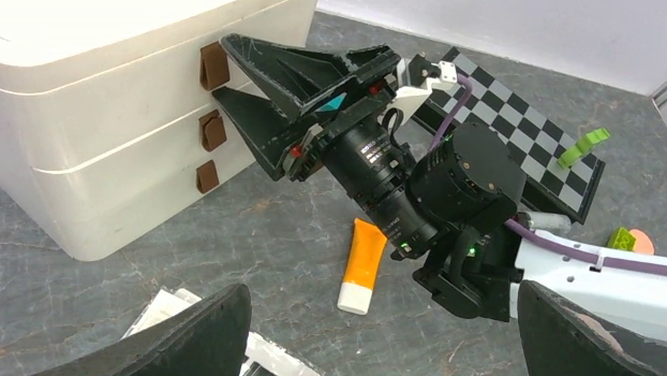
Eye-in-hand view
Q1. Which side of the image, right or left, is farther from the white box at (69,98)?
1) right
2) left
A1. 1) right

Q2. Tapping the white box at (69,98) on its right edge sends it which way, away from the centre or toward the centre of the image?
1) away from the centre
2) toward the centre
A2. 1) away from the centre

